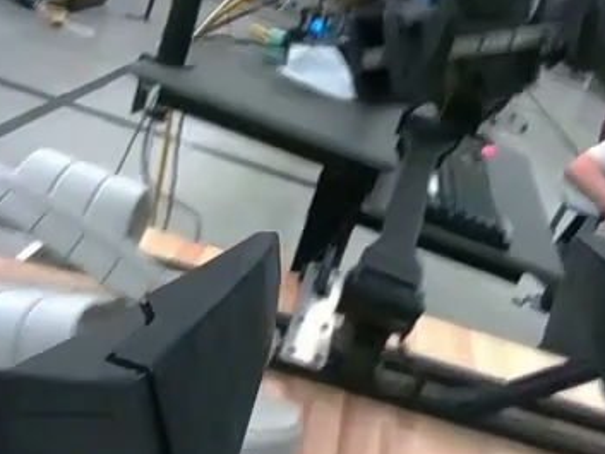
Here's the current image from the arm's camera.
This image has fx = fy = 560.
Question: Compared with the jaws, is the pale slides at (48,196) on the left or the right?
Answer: left

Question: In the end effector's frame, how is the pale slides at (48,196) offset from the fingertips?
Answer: left by 8.2 in; down by 3.1 in; forward by 8.2 in

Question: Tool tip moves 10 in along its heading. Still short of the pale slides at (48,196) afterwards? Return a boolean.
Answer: false

